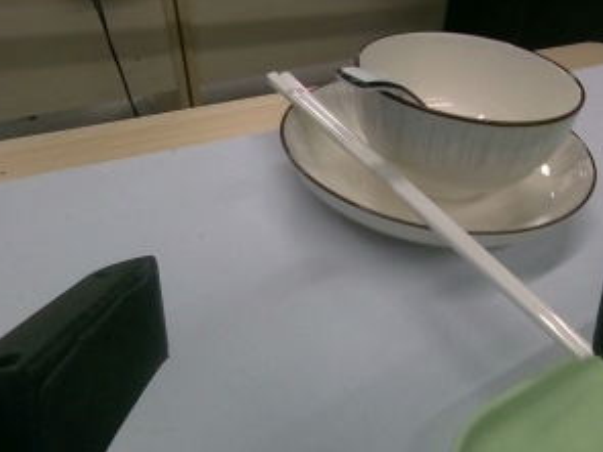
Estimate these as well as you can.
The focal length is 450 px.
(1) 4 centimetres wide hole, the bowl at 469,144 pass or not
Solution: no
